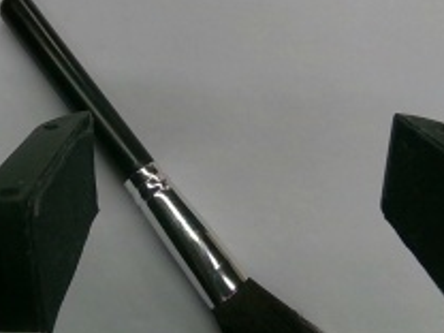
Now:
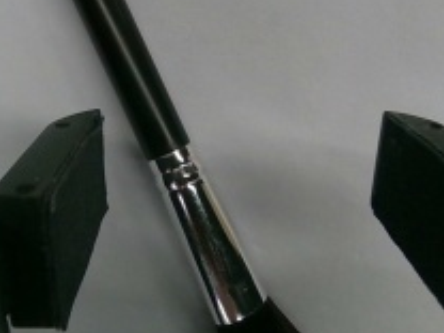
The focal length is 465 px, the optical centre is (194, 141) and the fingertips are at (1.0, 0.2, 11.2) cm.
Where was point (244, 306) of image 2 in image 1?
[226, 288]
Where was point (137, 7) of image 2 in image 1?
[96, 77]
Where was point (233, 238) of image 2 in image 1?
[207, 231]
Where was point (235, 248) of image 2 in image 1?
[211, 239]
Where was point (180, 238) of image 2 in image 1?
[164, 241]
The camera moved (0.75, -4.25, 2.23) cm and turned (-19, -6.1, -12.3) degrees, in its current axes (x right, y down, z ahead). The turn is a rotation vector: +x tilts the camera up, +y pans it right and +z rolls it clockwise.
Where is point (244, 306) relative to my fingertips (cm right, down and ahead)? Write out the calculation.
Same point in image 1: (226, 288)
Lens distortion: small
Without the rotation = (226, 288) rotated by (19, 6.1, 12.3) degrees = (259, 139)
Disparity in y = 139 - 306 = -167 px
Pixels from centre = 139 - 141 = -2 px
Depth = (focal length * move down - pixels from centre * move ahead) / disparity = (465 * (-4.25) - (-2) * 2.23) / (-167) = (-1976.25 - (-4.46)) / (-167) = -1971.79 / (-167) = 11.8 cm
Right of the camera = (x - centre x) * depth / focal length = (244 - 194) * 11.8 / 465 = 1.3 cm
Down from the camera = (y - centre y) * depth / focal length = (306 - 141) * 11.8 / 465 = 4.2 cm
Offset = (right, down, depth) - fingertips = (1.3, 4.2, 11.8) - (1.0, 0.2, 11.2) = (0.3, 4.0, 0.6) cm
If I closed now, would that point be between the fingertips? no
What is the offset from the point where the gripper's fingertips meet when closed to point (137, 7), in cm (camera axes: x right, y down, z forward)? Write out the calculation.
Same point in image 1: (96, 77)
Lens distortion: small
Without the rotation = (96, 77) rotated by (19, 6.1, 12.3) degrees = (174, -108)
Disparity in y = -108 - 7 = -115 px
Pixels from centre = -108 - 141 = -249 px
Depth = (focal length * move down - pixels from centre * move ahead) / disparity = (465 * (-4.25) - (-249) * 2.23) / (-115) = (-1976.25 - (-555.27)) / (-115) = -1420.98 / (-115) = 12.4 cm
Right of the camera = (x - centre x) * depth / focal length = (137 - 194) * 12.4 / 465 = -1.5 cm
Down from the camera = (y - centre y) * depth / focal length = (7 - 141) * 12.4 / 465 = -3.6 cm
Offset = (right, down, depth) - fingertips = (-1.5, -3.6, 12.4) - (1.0, 0.2, 11.2) = (-2.5, -3.8, 1.2) cm
If I closed now, would that point be between the fingertips? no
